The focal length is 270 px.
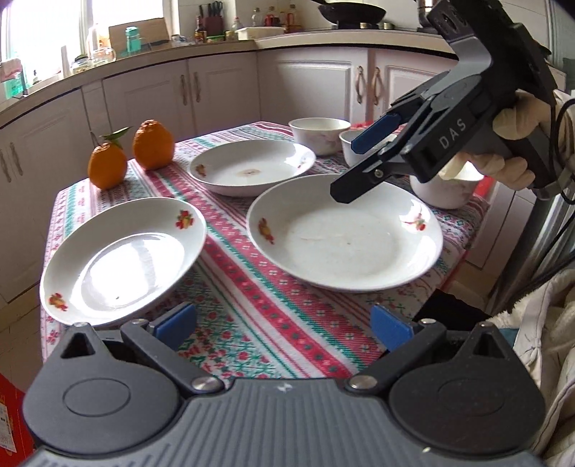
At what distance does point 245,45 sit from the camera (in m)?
1.00

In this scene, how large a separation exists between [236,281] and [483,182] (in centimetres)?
49.6

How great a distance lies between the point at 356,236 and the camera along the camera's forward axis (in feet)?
0.85

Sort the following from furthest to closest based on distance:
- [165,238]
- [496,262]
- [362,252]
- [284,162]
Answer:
[496,262], [284,162], [165,238], [362,252]

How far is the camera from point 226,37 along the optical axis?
118.3 centimetres

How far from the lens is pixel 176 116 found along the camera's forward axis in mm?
1010

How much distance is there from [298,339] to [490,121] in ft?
0.68

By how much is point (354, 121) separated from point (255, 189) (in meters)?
0.80

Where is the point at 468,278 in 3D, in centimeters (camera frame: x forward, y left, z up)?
(86.4, -71.7, -14.4)

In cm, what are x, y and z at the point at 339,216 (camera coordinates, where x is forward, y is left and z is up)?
(28.6, -5.9, 2.7)

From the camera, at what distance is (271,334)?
7.14 inches

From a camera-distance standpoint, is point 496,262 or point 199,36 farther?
point 199,36

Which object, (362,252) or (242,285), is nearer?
(242,285)

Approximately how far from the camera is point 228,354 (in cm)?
16.8

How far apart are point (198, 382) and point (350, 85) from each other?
3.388ft

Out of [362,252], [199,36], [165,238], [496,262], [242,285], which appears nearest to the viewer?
[242,285]

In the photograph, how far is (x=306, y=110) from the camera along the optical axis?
1.08m

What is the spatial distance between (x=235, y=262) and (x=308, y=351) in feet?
0.36

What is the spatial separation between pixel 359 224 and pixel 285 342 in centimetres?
15.3

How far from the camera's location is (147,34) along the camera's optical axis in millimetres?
993

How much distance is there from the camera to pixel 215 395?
56 millimetres

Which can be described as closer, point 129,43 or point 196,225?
point 196,225

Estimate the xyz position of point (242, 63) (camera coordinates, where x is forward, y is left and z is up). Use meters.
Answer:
(1.076, 0.202, 0.857)
